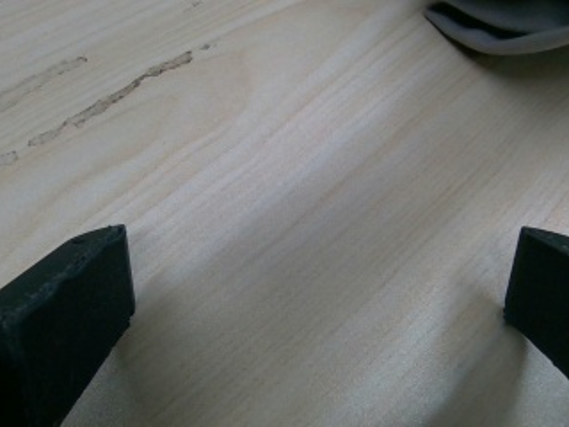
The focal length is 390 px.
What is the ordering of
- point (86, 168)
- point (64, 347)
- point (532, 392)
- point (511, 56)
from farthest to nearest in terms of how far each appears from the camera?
point (511, 56) > point (86, 168) > point (532, 392) > point (64, 347)

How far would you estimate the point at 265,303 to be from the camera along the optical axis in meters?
0.103

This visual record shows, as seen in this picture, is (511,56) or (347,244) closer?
(347,244)

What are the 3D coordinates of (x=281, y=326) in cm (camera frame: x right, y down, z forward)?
(-0.1, 2.9, 10.0)

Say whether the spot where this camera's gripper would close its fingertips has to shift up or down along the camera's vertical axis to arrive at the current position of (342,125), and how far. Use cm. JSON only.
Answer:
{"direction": "up", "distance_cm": 3.7}

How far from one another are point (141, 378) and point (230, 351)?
23 millimetres

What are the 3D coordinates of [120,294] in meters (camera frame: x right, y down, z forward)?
(-0.034, 0.017, 0.079)

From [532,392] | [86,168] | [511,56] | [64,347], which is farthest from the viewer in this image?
[511,56]

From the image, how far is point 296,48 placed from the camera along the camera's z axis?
0.143 m

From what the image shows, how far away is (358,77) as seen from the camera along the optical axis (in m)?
0.137

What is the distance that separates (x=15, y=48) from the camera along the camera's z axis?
143 mm

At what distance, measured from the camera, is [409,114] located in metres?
0.130

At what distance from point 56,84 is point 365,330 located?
131 millimetres

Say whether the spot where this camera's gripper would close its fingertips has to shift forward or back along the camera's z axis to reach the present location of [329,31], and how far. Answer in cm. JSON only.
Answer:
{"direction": "forward", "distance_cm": 3.3}

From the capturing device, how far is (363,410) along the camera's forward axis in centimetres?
9.2

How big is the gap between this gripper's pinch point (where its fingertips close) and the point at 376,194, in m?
0.023

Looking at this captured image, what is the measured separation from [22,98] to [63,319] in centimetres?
10.6

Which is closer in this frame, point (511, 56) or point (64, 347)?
point (64, 347)

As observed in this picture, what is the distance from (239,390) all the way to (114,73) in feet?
0.375

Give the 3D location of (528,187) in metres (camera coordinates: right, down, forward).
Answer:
(0.075, -0.008, 0.118)

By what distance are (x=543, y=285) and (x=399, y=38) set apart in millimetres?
107

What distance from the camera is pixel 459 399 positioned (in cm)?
9.3

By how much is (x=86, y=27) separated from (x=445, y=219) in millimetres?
148

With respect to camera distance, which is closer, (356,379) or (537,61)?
(356,379)

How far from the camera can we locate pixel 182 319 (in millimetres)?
101

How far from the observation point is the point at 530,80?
0.136 meters

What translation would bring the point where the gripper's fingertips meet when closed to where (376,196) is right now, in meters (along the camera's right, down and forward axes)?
(0.018, -0.013, 0.003)
